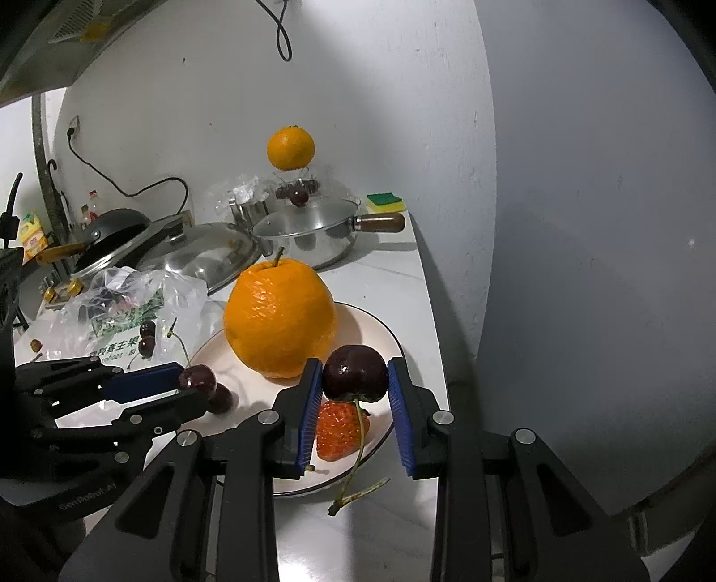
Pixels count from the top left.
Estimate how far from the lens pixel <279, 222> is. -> 42.8 cm
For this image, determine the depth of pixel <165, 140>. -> 57.8 cm
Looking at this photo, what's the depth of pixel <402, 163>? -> 59.0 cm
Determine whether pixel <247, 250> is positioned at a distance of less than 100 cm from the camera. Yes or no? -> Yes
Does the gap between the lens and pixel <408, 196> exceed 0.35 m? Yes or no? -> Yes
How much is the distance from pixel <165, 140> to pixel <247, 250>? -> 53.0 cm
